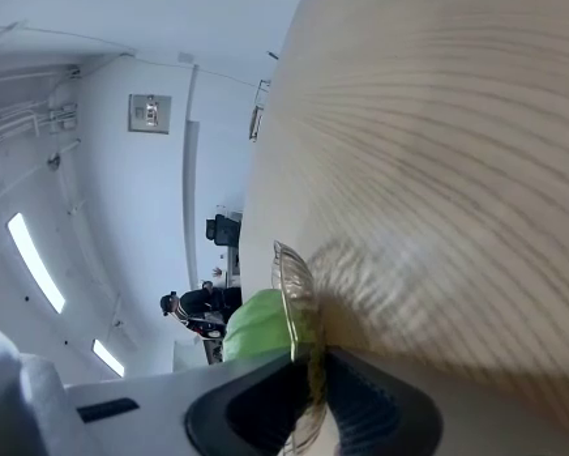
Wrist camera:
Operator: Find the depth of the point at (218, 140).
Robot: about 255.0 cm
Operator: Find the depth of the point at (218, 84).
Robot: about 212.1 cm
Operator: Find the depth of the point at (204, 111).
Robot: about 228.8 cm
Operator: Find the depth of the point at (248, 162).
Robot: about 281.2 cm
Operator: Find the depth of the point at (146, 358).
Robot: about 377.0 cm
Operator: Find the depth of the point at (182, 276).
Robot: about 364.5 cm
